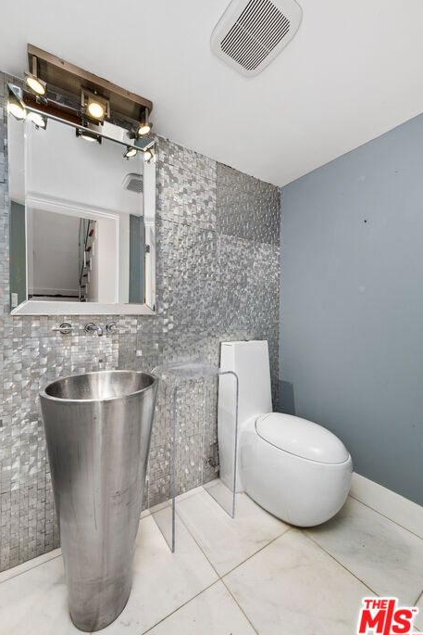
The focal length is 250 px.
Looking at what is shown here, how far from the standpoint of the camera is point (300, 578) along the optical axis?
44.4 inches

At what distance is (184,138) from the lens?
156 cm

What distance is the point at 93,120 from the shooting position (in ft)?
4.17

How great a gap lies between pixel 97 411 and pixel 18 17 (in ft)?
4.75

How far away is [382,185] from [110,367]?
192cm

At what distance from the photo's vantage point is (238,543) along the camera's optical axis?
1298 mm

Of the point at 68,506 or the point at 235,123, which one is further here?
the point at 235,123

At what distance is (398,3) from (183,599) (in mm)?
2397

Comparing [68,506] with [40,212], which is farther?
[40,212]

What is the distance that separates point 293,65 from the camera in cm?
111

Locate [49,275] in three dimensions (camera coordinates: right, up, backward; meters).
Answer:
(-0.78, 0.20, -1.22)

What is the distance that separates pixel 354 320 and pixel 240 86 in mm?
1451

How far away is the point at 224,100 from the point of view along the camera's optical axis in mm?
1285

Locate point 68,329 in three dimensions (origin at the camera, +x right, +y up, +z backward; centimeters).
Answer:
(-70, -6, -125)

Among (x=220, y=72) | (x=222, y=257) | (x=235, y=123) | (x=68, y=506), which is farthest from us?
(x=222, y=257)

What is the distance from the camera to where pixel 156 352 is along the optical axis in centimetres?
153

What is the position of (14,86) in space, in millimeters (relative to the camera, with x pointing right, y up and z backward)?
(-850, 994, -1085)

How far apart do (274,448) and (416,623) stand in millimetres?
759

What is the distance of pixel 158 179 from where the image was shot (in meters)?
1.53

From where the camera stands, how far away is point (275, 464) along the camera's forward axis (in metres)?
1.37

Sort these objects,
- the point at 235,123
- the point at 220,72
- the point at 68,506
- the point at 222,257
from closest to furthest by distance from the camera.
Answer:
the point at 68,506 < the point at 220,72 < the point at 235,123 < the point at 222,257

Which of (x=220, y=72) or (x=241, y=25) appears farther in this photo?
(x=220, y=72)

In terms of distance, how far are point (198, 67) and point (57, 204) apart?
0.89 meters
